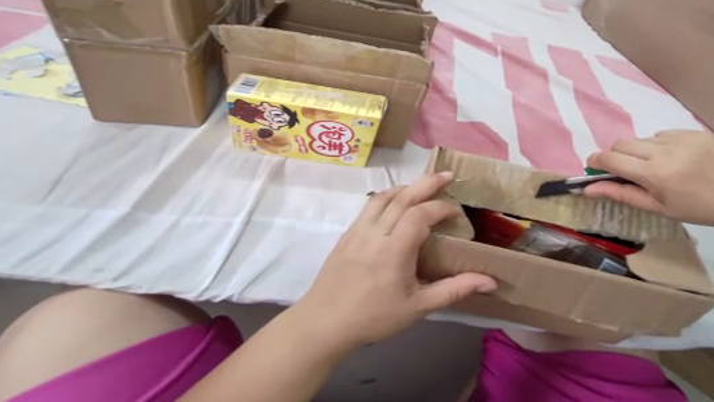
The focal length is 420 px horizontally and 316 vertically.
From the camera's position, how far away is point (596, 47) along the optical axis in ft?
2.788

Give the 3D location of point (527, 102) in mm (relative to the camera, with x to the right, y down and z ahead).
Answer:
(283, -203, 645)

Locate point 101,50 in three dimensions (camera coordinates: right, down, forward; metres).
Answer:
(-0.248, -0.189, 0.413)

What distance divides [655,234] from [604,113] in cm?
42.0

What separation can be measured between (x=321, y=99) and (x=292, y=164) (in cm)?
12.1

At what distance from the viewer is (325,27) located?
0.453 meters

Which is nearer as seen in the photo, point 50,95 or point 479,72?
point 50,95

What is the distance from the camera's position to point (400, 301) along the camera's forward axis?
309 millimetres

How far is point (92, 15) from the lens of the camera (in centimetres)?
37.1

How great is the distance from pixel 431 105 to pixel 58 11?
1.459ft

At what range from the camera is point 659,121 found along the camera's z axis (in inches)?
25.72

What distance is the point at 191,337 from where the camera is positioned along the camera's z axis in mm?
420

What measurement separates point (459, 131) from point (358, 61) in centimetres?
23.8

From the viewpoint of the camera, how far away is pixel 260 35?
0.382m

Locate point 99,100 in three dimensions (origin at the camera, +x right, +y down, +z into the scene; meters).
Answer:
(-0.275, -0.143, 0.479)

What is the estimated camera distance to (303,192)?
0.488 m

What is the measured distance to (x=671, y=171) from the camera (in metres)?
0.267

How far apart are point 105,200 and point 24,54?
1.168 ft

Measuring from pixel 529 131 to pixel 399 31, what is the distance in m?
0.294
